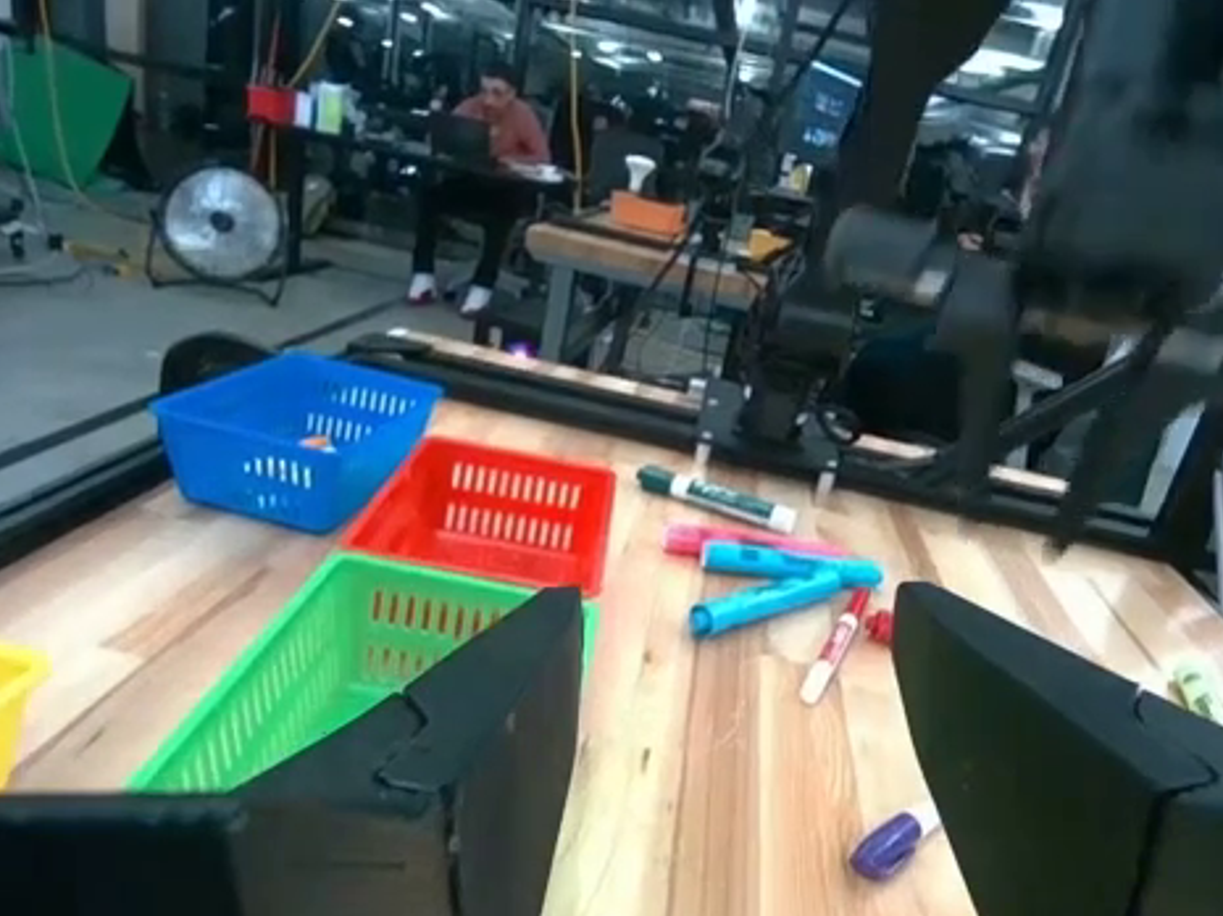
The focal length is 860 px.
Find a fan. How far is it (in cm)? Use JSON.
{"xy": [222, 230], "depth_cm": 356.0}
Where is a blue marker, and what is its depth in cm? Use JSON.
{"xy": [735, 611], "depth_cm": 47.1}
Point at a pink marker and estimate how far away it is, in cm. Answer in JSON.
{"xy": [690, 535], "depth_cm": 56.2}
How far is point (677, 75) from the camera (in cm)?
375.7
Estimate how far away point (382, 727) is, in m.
0.068
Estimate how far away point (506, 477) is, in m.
0.506
